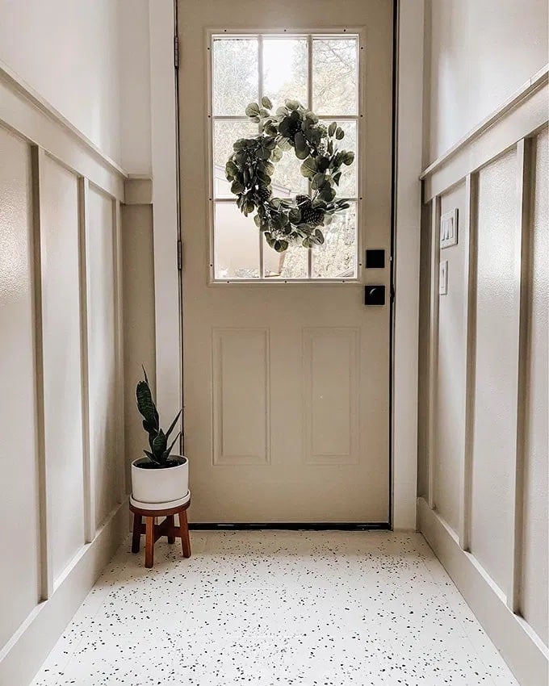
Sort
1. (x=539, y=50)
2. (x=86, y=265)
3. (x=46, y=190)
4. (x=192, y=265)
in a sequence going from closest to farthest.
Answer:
(x=539, y=50), (x=46, y=190), (x=86, y=265), (x=192, y=265)

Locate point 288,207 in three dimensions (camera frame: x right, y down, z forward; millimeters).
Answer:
(56, -539, 2623)

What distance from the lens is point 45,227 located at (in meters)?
1.85

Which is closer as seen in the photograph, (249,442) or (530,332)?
(530,332)

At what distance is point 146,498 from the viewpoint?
249 cm

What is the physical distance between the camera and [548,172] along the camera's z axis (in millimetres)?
1526

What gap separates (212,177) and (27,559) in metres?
1.73

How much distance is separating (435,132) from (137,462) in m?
1.77

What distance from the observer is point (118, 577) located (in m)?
2.38

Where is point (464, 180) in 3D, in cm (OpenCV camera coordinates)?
(63, -54, 218)

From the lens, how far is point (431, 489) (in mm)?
2654

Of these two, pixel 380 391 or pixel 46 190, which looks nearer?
pixel 46 190

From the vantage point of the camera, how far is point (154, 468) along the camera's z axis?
2.54 metres

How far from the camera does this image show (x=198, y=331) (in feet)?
9.38

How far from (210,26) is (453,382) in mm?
1782

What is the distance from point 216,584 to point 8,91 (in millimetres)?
1689

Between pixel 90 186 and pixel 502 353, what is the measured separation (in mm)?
1489

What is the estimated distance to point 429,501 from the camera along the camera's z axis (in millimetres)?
2689

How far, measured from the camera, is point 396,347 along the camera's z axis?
2818mm

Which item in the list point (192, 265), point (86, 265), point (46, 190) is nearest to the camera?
point (46, 190)

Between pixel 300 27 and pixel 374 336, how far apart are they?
4.40 feet

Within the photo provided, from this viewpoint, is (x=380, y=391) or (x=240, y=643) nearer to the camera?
(x=240, y=643)

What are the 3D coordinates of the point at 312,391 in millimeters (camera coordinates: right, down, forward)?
(167, 213, 2867)
